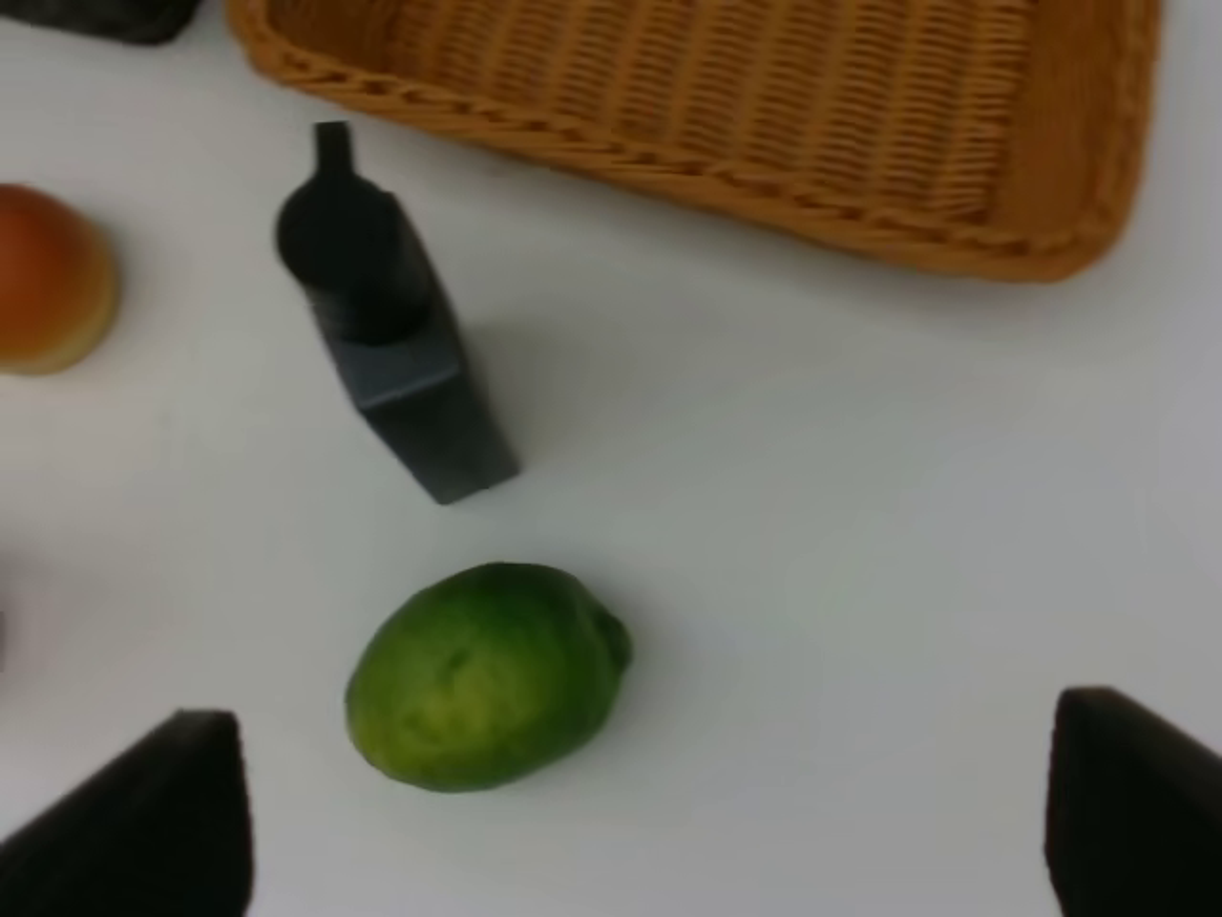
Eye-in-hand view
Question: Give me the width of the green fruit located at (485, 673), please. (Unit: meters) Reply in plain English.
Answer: The green fruit located at (485, 673) has a width of 0.09 m.

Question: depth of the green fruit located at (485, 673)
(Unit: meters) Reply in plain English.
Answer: The green fruit located at (485, 673) lies at roughly 0.32 m from the camera.

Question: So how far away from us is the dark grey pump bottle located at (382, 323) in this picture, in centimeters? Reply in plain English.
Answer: Looking through the camera, the dark grey pump bottle located at (382, 323) is about 29 cm away.

